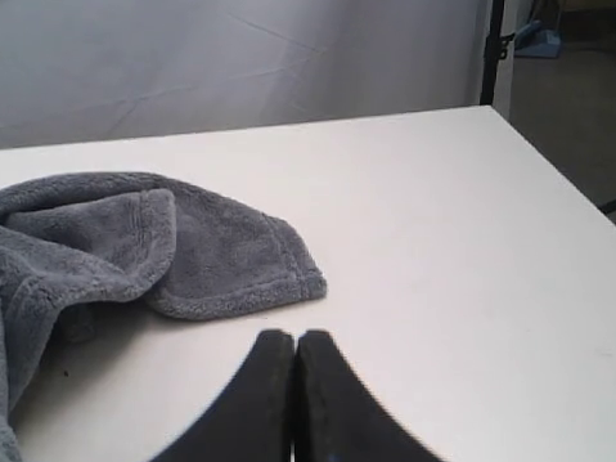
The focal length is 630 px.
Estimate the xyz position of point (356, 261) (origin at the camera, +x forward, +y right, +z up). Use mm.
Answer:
(467, 36, -23)

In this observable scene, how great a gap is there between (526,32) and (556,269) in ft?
9.96

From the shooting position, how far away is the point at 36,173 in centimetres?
60.4

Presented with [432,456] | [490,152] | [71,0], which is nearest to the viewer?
[432,456]

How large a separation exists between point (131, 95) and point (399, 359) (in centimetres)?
88.5

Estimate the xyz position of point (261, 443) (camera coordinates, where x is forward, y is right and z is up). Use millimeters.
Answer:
(76, -6, -25)

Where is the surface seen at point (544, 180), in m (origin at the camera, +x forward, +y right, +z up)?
(0.559, 0.204, 0.043)

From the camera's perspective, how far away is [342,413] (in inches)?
3.33

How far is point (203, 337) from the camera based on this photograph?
40.2 cm

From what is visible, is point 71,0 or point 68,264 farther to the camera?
point 71,0

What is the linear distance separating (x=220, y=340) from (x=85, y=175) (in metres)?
0.17

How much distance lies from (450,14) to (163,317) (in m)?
0.91

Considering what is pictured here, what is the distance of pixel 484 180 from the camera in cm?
56.3

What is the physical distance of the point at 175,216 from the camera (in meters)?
0.44

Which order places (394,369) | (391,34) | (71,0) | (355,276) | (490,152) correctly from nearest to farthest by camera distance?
(394,369) < (355,276) < (490,152) < (71,0) < (391,34)

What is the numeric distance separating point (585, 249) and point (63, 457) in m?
0.37

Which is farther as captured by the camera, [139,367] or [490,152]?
[490,152]

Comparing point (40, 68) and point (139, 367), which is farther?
point (40, 68)

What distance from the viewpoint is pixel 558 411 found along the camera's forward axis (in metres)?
0.34

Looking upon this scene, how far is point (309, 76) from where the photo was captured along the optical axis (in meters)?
1.16

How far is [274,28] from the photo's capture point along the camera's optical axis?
110.0 cm

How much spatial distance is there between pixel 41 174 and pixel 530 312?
0.45 metres

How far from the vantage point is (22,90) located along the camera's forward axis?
1.08 metres
